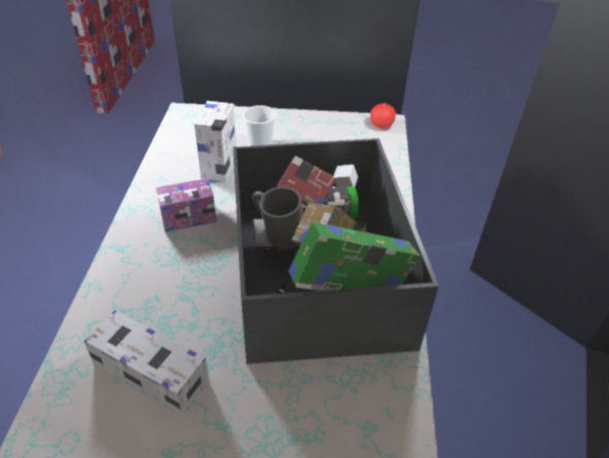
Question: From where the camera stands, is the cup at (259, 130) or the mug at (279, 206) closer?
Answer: The mug

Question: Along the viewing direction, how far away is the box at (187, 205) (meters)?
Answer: Approximately 1.131 m

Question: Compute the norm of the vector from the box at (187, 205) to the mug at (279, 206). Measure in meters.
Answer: Approximately 0.242 m

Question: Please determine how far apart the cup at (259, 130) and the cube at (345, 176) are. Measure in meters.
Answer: Approximately 0.335 m

